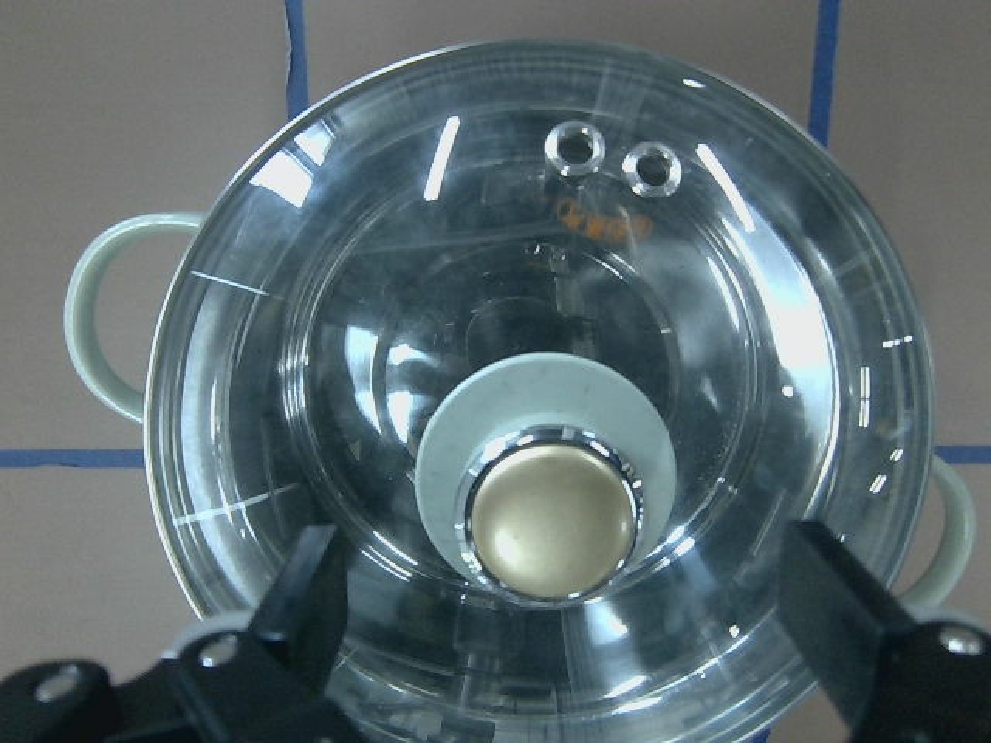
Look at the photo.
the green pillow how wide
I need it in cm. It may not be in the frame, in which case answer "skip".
skip
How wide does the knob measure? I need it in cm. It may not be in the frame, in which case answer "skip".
~3.8 centimeters
